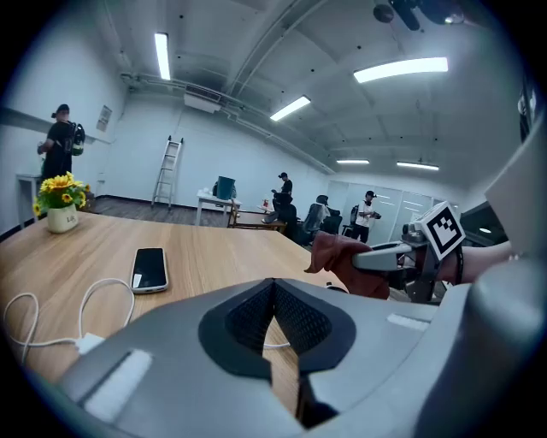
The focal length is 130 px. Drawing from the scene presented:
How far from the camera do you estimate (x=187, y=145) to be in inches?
110.06

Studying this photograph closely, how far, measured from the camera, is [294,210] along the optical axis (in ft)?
5.10

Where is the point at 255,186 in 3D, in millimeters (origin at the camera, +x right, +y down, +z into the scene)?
(-583, -989, 4189)

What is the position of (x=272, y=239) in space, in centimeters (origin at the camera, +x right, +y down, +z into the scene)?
(-0.3, 11.9, 65.6)

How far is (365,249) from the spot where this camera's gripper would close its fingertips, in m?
0.18

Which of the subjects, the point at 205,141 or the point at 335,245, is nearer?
the point at 335,245

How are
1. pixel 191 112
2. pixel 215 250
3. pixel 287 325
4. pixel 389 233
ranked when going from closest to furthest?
pixel 287 325
pixel 215 250
pixel 191 112
pixel 389 233

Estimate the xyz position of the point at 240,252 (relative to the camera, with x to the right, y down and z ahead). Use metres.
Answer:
(-0.115, 0.129, 0.447)

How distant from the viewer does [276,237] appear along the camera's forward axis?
714 mm

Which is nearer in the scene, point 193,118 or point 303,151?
point 193,118

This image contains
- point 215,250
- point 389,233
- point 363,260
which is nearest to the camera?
point 363,260

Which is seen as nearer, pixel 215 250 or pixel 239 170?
pixel 215 250

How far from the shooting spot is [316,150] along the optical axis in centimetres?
474.9

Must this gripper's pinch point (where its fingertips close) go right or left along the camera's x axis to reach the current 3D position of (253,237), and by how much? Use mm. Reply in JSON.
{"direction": "left", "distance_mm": 102}

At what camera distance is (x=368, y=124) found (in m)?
2.75

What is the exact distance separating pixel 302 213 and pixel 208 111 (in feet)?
16.43

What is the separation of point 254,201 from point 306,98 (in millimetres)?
3206

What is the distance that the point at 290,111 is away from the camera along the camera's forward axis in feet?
7.51

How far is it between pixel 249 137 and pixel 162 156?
2518mm

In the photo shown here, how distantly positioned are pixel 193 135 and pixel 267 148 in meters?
2.33

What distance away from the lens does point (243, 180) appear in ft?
12.86

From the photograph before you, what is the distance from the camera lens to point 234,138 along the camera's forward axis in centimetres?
342.2

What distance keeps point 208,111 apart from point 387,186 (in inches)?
248.34

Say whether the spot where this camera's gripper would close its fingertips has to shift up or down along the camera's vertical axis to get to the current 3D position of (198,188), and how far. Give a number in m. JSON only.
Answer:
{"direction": "up", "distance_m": 0.835}

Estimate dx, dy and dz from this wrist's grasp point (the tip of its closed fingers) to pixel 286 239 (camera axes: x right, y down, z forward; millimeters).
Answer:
(70, 77, 604)

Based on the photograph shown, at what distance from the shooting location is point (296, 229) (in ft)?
5.48

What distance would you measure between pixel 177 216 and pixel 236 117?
294.9cm
